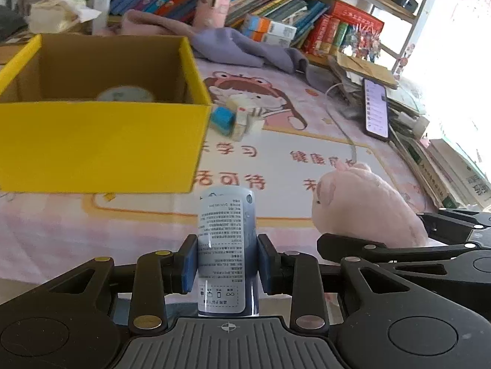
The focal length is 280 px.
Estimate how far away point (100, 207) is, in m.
0.27
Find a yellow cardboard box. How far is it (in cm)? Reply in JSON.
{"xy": [91, 144], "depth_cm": 23.5}
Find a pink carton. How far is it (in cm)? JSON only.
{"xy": [216, 2], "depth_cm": 60.9}
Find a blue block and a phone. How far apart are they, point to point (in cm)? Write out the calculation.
Blue block: pixel (223, 118), depth ≈ 41.8 cm
Phone: pixel (376, 110), depth ≈ 59.2 cm
Offset in the image plane ≈ 36.9 cm
Depth offset = 59.2 - 41.8 = 17.4 cm
Distance = √(offset in the image plane² + depth offset²) = √(36.9² + 17.4²) = 40.8 cm
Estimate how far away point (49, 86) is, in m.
0.36
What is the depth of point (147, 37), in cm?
36.3
